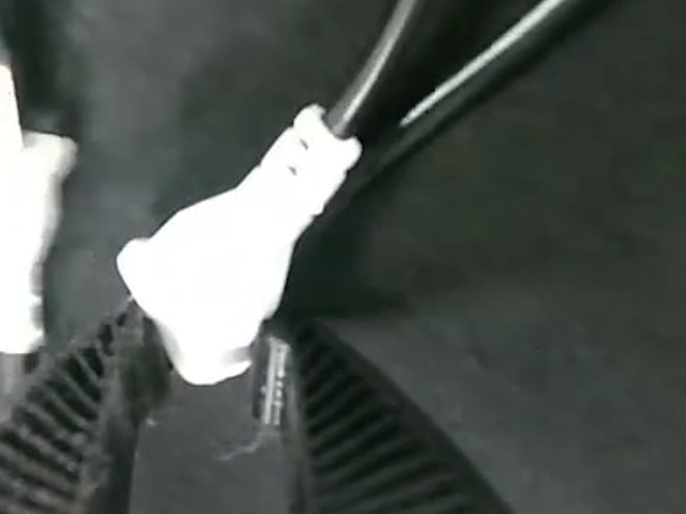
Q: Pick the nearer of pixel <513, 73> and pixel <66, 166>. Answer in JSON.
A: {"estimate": "pixel <513, 73>"}
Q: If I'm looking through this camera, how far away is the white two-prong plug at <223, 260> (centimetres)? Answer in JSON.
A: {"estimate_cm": 11.2}
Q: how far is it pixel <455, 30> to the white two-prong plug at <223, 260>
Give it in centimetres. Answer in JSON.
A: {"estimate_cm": 4.3}
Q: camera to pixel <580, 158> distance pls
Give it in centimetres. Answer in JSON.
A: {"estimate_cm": 10.4}
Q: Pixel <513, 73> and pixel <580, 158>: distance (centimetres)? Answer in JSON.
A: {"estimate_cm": 1.4}
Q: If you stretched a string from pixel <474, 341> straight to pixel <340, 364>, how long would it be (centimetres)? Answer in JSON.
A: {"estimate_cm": 2.1}
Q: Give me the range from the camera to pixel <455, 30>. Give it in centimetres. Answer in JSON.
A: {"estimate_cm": 10.0}
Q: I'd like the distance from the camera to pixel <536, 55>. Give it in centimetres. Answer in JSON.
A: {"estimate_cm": 9.9}
